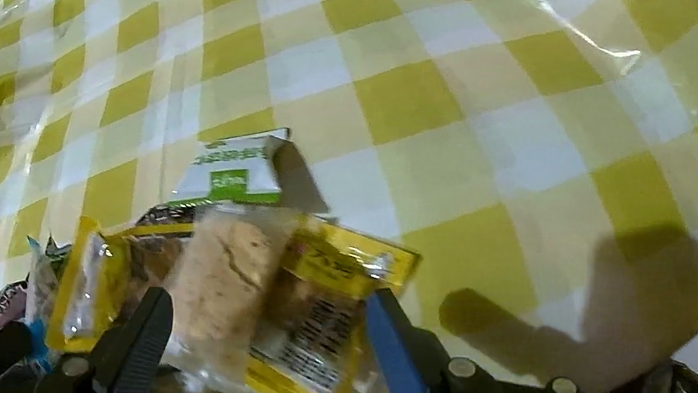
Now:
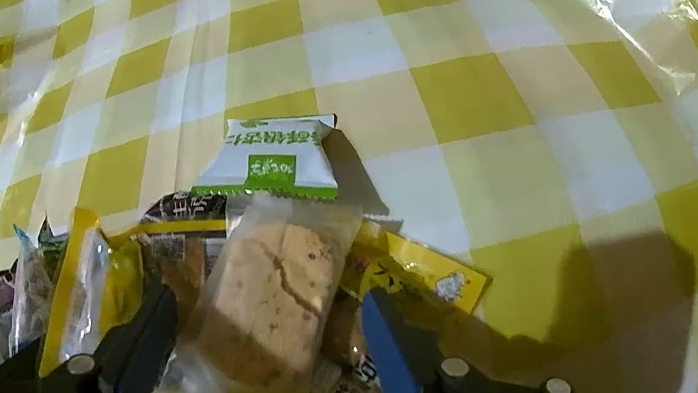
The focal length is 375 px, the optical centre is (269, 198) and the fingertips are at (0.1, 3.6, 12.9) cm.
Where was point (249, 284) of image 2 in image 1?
[203, 262]
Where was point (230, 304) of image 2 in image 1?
[189, 276]
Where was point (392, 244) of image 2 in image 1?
[328, 233]
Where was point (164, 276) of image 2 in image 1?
[146, 262]
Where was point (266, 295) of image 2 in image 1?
[215, 271]
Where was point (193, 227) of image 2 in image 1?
[170, 229]
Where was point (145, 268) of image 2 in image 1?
[132, 257]
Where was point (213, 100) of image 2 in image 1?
[190, 123]
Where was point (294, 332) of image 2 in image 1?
[236, 299]
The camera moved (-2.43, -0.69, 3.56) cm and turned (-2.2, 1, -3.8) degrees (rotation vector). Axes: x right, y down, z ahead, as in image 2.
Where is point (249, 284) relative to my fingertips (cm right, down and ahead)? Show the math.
Same point in image 1: (203, 262)
Lens distortion: small
Without the rotation = (203, 262) rotated by (2.2, -1, 3.8) degrees = (193, 243)
Parallax in x = 193 - 249 = -56 px
Pixels from centre = 193 - 269 = -76 px
Depth = (focal length * move right - pixels from centre * move ahead) / parallax = (375 * (-2.43) - (-76) * 3.56) / (-56) = (-911.25 - (-270.56)) / (-56) = -640.69 / (-56) = 11.4 cm
Right of the camera = (x - centre x) * depth / focal length = (249 - 269) * 11.4 / 375 = -0.6 cm
Down from the camera = (y - centre y) * depth / focal length = (284 - 198) * 11.4 / 375 = 2.6 cm
From the fingertips = (right, down, depth) - fingertips = (-0.6, 2.6, 11.4) - (0.1, 3.6, 12.9) = (-0.7, -1.0, -1.5) cm
Would closing now pinch that exact spot? maybe
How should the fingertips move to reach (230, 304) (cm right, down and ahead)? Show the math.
Same point in image 1: (189, 276)
Lens distortion: small
Without the rotation = (189, 276) rotated by (2.2, -1, 3.8) degrees = (178, 256)
Parallax in x = 178 - 230 = -52 px
Pixels from centre = 178 - 269 = -91 px
Depth = (focal length * move right - pixels from centre * move ahead) / parallax = (375 * (-2.43) - (-91) * 3.56) / (-52) = (-911.25 - (-323.96)) / (-52) = -587.29 / (-52) = 11.3 cm
Right of the camera = (x - centre x) * depth / focal length = (230 - 269) * 11.3 / 375 = -1.2 cm
Down from the camera = (y - centre y) * depth / focal length = (304 - 198) * 11.3 / 375 = 3.2 cm
From the fingertips = (right, down, depth) - fingertips = (-1.2, 3.2, 11.3) - (0.1, 3.6, 12.9) = (-1.3, -0.4, -1.6) cm
Would closing now pinch that exact spot? yes
